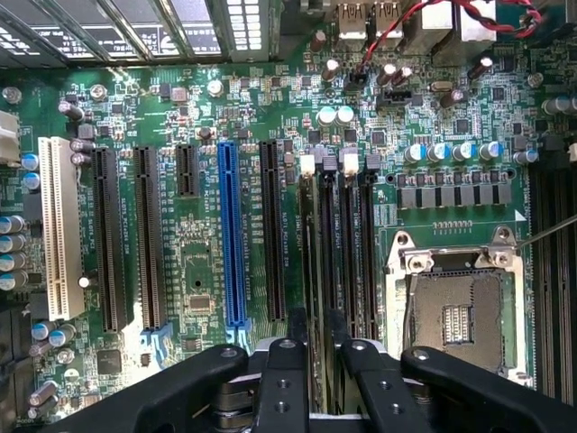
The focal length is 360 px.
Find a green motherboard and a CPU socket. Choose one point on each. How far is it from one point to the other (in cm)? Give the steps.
Green motherboard: pixel (194, 271), depth ~ 18.4 cm
CPU socket: pixel (455, 316), depth ~ 18.9 cm
Gap across the image ~ 14.1 cm
Depth gap = 18.9 - 18.4 = 0.5 cm
Distance = sqrt(gap across the image**2 + depth gap**2) = sqrt(14.1**2 + 0.5**2) = 14.1 cm
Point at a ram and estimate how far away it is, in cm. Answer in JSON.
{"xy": [317, 271], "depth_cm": 18.4}
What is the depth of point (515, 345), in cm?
19.2
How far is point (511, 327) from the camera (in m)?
0.19
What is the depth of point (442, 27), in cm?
16.0
